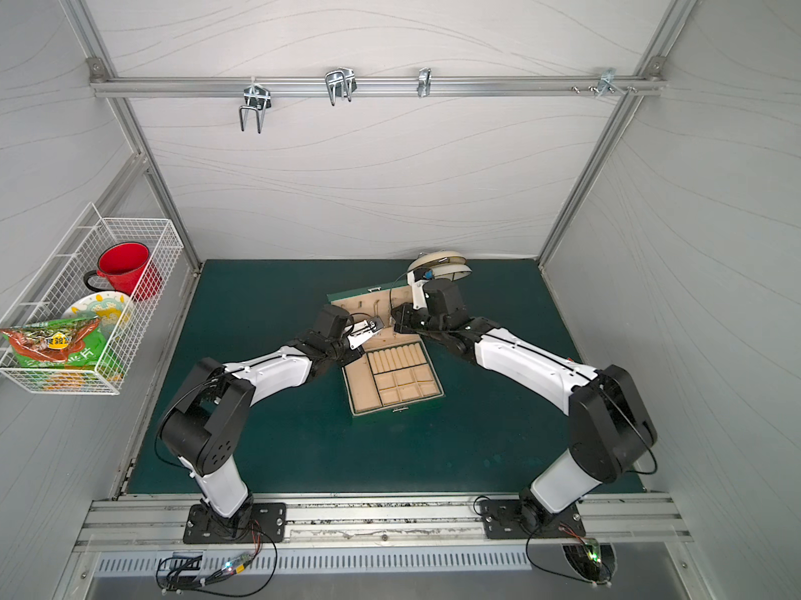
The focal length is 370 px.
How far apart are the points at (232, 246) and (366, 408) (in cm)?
70.9
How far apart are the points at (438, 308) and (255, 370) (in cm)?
35.3
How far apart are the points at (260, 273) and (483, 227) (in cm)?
74.2
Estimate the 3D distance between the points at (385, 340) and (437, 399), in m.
0.204
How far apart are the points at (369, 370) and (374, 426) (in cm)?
13.3
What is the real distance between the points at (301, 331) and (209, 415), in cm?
27.4
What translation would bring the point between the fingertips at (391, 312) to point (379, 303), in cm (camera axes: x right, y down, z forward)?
-2.7, -2.0, 2.7
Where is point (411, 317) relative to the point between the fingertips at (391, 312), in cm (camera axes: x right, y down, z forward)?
3.2, 0.6, -10.0
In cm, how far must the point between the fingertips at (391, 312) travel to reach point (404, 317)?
10.9
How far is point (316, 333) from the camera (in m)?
0.732
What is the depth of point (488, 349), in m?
0.614
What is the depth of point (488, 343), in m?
0.613
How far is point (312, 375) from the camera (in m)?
0.693
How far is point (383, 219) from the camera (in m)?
1.150
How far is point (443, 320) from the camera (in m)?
0.685
